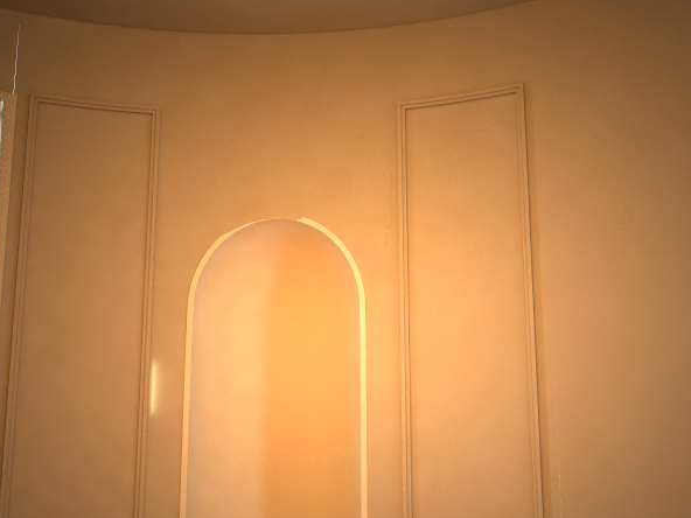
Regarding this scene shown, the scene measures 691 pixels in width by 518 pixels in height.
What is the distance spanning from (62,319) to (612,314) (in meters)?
2.80

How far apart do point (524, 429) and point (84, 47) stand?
3.20 metres

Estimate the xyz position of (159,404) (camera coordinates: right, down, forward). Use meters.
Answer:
(-0.97, 0.76, 5.39)

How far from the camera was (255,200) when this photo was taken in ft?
18.9

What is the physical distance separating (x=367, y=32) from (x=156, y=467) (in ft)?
8.83

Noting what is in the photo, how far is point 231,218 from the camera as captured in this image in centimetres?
572

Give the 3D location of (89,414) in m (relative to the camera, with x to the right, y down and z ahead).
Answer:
(-1.32, 0.80, 5.31)

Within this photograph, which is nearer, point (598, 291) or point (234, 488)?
point (598, 291)

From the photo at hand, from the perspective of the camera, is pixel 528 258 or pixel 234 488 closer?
pixel 528 258

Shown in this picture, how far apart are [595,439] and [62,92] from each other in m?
3.38

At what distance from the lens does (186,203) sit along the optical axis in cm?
573

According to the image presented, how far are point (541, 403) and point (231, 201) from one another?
2.01 meters

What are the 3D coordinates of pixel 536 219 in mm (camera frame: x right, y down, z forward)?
(984, -200, 5345)

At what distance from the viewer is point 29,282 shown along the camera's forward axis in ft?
17.7

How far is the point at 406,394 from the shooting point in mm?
5315

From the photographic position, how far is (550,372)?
5096 millimetres

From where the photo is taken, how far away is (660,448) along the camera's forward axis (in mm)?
4725

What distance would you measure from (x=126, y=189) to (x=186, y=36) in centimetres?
99

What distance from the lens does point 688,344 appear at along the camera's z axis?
4758 millimetres

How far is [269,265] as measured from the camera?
598 cm
